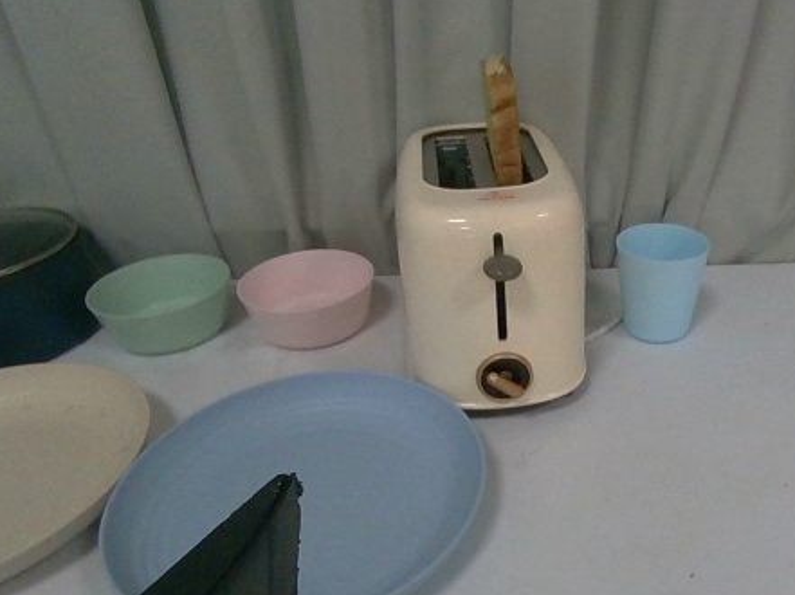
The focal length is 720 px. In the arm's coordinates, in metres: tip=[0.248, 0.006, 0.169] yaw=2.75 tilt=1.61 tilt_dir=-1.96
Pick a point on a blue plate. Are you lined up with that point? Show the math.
Blue plate: at (386, 457)
Where the gripper would land if lowered straight down: below the picture
Offset right in the picture ≈ -0.099 m
Offset up in the picture ≈ 0.312 m
Picture right, in the arm's axes = (cos(yaw), sin(yaw)) = (cos(2.75), sin(2.75)) = (-0.924, 0.382)
Picture up, in the arm's axes = (-sin(yaw), cos(yaw)) = (-0.382, -0.924)
Move = offset right · picture right + offset up · picture up = -0.099 · (-0.924, 0.382) + 0.312 · (-0.382, -0.924) = (-0.028, -0.326) m
Target = tip + move = (0.248, 0.006) + (-0.028, -0.326) = (0.220, -0.320) m
Length of the move = √((-0.028)² + (-0.326)²) = 0.327 m
Lined up (within 0.02 m)? 0.327 ≥ 0.02, so no
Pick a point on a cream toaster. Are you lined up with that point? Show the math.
Cream toaster: at (491, 253)
Where the gripper would land if lowered straight down: below the picture
Offset right in the picture ≈ -0.022 m
Offset up in the picture ≈ 0.352 m
Picture right, in the arm's axes = (cos(yaw), sin(yaw)) = (cos(2.75), sin(2.75)) = (-0.924, 0.382)
Picture up, in the arm's axes = (-sin(yaw), cos(yaw)) = (-0.382, -0.924)
Move = offset right · picture right + offset up · picture up = -0.022 · (-0.924, 0.382) + 0.352 · (-0.382, -0.924) = (-0.114, -0.334) m
Target = tip + move = (0.248, 0.006) + (-0.114, -0.334) = (0.134, -0.328) m
Length of the move = √((-0.114)² + (-0.334)²) = 0.353 m
Lined up (within 0.02 m)? 0.353 ≥ 0.02, so no
